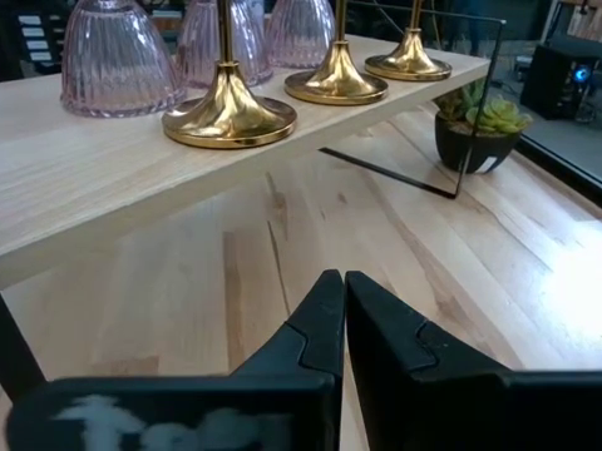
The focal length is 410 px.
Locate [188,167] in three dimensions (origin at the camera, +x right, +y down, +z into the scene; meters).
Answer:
(-0.046, -0.024, 0.168)

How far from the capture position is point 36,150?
0.180 meters

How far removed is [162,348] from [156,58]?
18.0 centimetres

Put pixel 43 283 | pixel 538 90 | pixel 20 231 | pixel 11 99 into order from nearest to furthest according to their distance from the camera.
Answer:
pixel 20 231, pixel 11 99, pixel 43 283, pixel 538 90

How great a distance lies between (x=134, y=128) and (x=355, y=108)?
120 millimetres

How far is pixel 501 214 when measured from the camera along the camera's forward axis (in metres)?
0.430

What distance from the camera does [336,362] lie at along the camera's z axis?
0.205 feet

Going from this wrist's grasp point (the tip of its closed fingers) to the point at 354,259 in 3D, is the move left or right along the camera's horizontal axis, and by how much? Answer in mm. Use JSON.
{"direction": "right", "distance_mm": 33}

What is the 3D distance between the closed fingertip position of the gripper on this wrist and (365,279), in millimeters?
12

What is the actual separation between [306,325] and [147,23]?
21.0 centimetres

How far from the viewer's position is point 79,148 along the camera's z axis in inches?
7.20

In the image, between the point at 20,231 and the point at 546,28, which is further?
the point at 546,28

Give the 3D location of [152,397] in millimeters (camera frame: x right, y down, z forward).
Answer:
(-12, 14, 34)

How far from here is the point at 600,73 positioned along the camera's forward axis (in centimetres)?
270.2

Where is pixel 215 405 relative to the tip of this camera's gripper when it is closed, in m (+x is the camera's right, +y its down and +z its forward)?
(-0.021, -0.003, -0.075)

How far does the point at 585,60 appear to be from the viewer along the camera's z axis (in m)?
2.628

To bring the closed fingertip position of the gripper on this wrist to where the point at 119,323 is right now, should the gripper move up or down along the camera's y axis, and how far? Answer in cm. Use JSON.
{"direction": "down", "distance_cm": 5.1}

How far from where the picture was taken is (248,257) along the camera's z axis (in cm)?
36.0

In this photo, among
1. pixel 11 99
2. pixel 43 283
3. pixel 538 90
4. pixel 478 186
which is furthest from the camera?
pixel 538 90

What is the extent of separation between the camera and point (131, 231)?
14.9cm

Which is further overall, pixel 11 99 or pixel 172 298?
pixel 172 298

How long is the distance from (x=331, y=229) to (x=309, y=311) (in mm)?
321

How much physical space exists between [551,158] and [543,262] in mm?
202

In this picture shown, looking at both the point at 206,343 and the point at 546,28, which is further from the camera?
the point at 546,28

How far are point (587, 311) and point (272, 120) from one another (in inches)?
11.31

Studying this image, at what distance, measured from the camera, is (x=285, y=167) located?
20.28 inches

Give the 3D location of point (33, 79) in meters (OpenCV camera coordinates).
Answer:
(-0.178, -0.097, 0.275)
